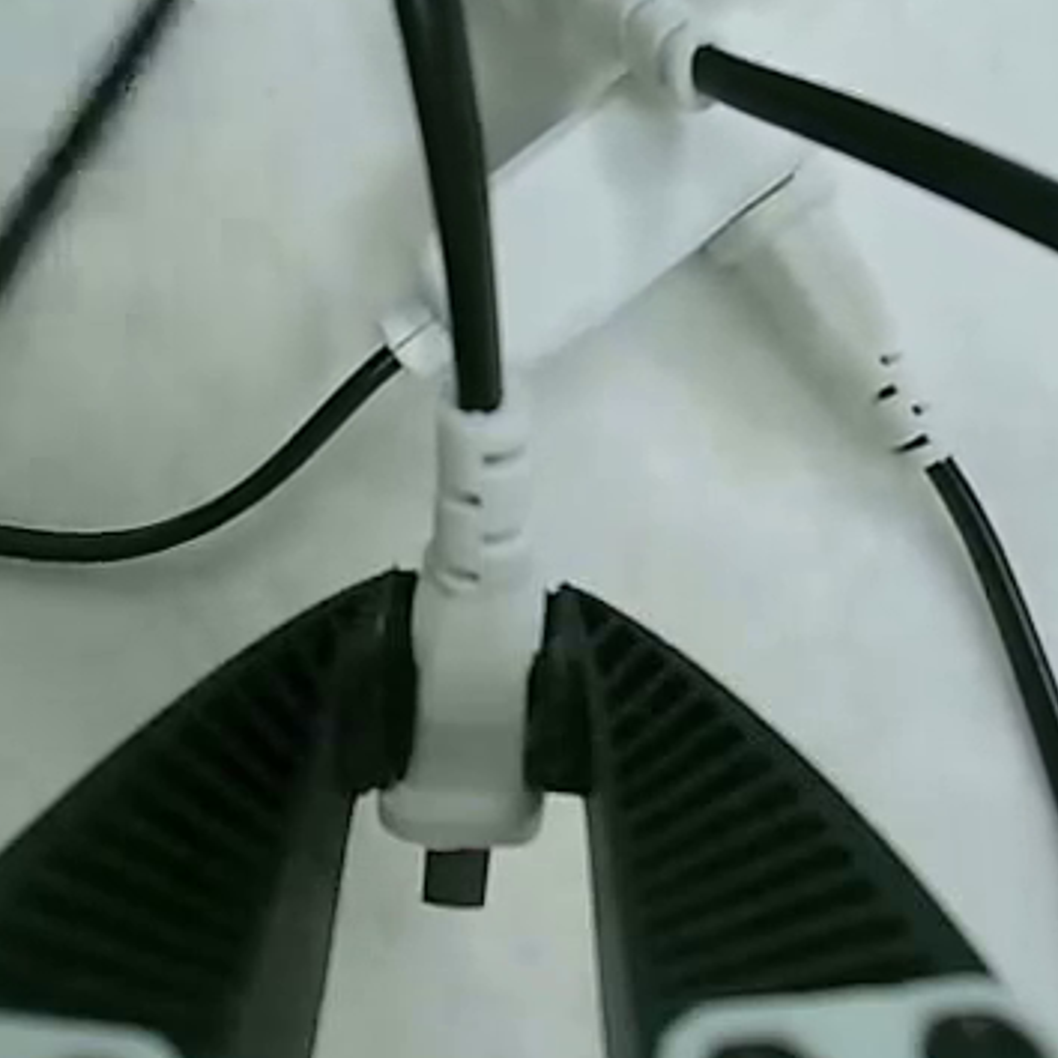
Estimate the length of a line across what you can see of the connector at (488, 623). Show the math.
True size ≈ 1.2 cm
Endpoints: (413, 622), (542, 624)
Size in the image = √((542 - 413)² + (624 - 622)²) = 129 px
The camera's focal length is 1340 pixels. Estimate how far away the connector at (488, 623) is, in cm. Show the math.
Distance from the camera = focal length × true size / size in the image = 1340 × 1.2 / 129 = 12.5 cm
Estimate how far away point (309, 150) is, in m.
0.19
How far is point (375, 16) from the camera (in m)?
0.19
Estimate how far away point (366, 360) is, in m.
0.18
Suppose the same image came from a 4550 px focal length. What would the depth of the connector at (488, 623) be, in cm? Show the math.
Distance from the camera = focal length × true size / size in the image = 4550 × 1.2 / 129 = 42.3 cm
